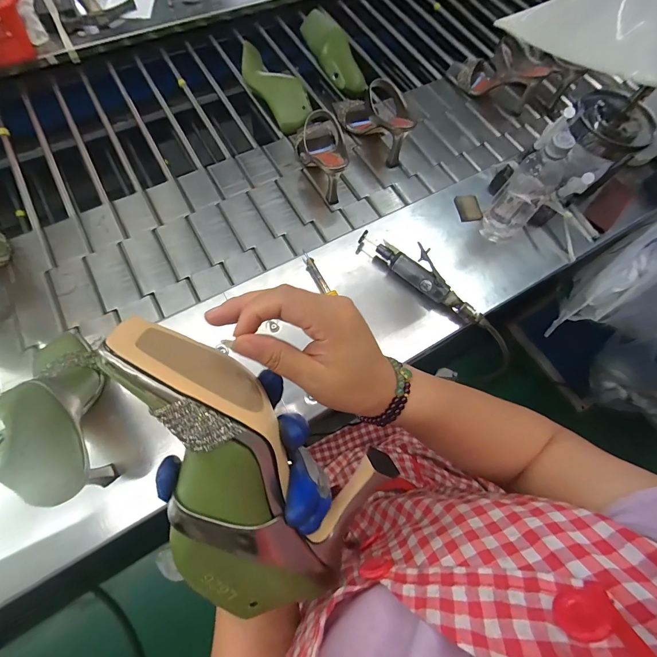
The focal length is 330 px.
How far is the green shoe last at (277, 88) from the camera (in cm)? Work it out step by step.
Edges: (243, 41), (303, 123)
True size across the view ≈ 23.2 cm
Size in pixels = √((303 − 243)² + (123 − 41)²) = 102 px
Depth = focal length × true size ÷ size in pixels = 330 × 23.2 ÷ 102 = 75.1 cm
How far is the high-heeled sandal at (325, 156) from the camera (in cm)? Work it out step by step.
Edges: (320, 109), (333, 205)
True size across the view ≈ 19.5 cm
Size in pixels = √((333 − 320)² + (205 − 109)²) = 97 px
Depth = focal length × true size ÷ size in pixels = 330 × 19.5 ÷ 97 = 66.3 cm
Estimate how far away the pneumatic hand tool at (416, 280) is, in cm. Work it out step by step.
Edges: (358, 239), (486, 322)
True size across the view ≈ 25.2 cm
Size in pixels = √((486 − 358)² + (322 − 239)²) = 153 px
Depth = focal length × true size ÷ size in pixels = 330 × 25.2 ÷ 153 = 54.4 cm
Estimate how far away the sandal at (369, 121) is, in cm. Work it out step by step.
Edges: (354, 100), (393, 168)
True size across the view ≈ 17.0 cm
Size in pixels = √((393 − 354)² + (168 − 100)²) = 78 px
Depth = focal length × true size ÷ size in pixels = 330 × 17.0 ÷ 78 = 71.9 cm
